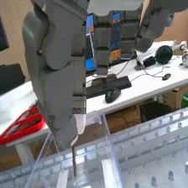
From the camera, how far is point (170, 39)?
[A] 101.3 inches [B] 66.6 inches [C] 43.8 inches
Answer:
A
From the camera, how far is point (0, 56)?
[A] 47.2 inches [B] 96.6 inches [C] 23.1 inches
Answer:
B
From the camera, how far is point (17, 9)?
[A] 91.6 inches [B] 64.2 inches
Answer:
A
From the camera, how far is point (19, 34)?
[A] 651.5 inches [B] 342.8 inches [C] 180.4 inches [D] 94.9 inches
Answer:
D
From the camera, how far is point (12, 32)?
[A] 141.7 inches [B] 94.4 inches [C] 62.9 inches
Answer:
B
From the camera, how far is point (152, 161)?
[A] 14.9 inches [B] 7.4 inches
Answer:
B
